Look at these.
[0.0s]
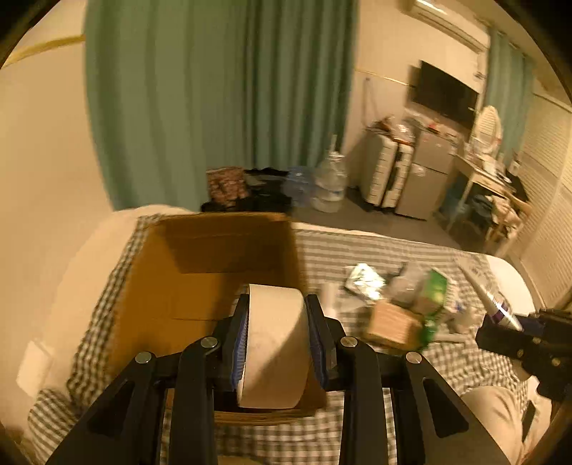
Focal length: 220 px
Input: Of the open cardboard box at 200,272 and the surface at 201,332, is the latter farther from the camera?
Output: no
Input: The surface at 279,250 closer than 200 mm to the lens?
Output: no
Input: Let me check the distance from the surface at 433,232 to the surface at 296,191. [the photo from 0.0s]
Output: They're about 1277 mm apart.
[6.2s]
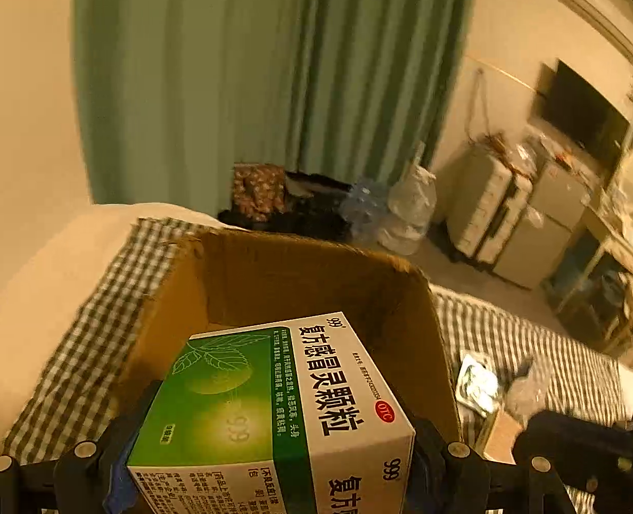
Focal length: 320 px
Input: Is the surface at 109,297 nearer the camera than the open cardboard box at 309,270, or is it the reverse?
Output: The open cardboard box at 309,270 is nearer.
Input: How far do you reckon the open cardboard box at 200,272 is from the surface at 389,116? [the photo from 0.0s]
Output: The distance is about 1879 mm.
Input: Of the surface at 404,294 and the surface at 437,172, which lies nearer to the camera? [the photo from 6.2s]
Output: The surface at 404,294, it seems.
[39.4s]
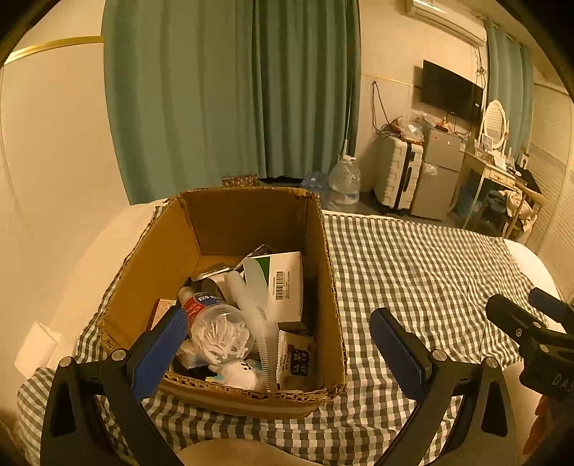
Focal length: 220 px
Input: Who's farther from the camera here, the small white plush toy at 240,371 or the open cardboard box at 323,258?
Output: It's the open cardboard box.
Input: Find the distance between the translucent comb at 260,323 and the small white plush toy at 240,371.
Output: Around 53 mm, point to point.
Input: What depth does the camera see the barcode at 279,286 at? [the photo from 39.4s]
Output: It's roughly 232 mm from the lens.
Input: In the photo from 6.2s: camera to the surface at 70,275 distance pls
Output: Roughly 341 mm from the viewpoint.
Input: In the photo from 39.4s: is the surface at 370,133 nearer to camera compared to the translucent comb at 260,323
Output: no
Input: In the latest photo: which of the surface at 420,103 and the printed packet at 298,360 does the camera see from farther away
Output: The farther one is the surface at 420,103.
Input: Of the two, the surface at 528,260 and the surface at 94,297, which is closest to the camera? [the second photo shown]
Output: Should be the surface at 94,297.
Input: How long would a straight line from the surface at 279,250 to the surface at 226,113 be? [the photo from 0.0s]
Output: I get 1488 mm.
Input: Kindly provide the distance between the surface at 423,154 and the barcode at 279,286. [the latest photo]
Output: roughly 1714 mm
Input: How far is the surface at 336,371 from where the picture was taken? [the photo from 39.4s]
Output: I'd say 135 mm.
